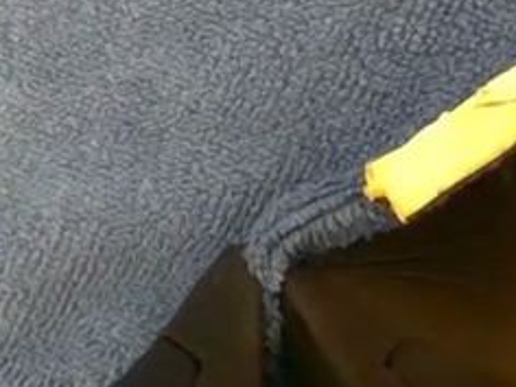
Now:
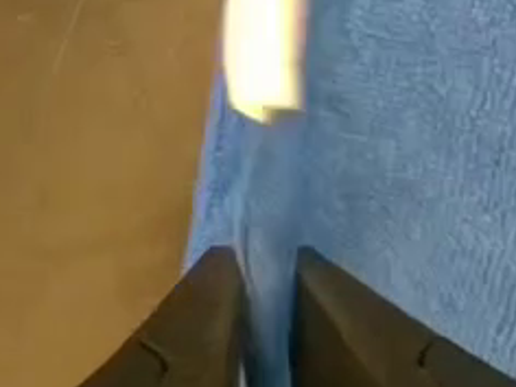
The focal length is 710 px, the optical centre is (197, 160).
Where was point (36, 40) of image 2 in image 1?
out of view
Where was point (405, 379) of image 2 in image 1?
on the gripper
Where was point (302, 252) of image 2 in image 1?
on the gripper
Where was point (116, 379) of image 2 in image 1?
on the gripper
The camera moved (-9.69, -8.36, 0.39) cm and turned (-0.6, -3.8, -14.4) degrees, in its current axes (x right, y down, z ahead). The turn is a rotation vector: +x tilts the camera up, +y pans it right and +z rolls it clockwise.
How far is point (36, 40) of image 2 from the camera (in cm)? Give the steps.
Same point in image 1: out of view, so can't triangulate
Estimated depth: about 15.0 cm
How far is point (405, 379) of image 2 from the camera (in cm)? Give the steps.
Same point in image 1: it moves with the camera, so can't triangulate
Estimated depth: about 6.6 cm
